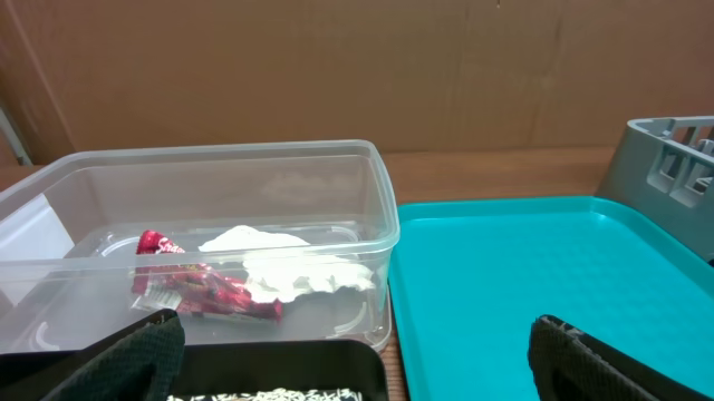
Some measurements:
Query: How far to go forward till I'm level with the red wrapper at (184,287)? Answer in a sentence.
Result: Along where the gripper points, the separation between its tips and the red wrapper at (184,287) is 12.5 centimetres.
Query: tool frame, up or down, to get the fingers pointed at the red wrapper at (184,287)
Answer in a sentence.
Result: In the tool frame, the vertical direction toward the red wrapper at (184,287) is down.
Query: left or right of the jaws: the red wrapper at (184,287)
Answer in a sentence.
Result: In the photo, the red wrapper at (184,287) is found to the left of the gripper.
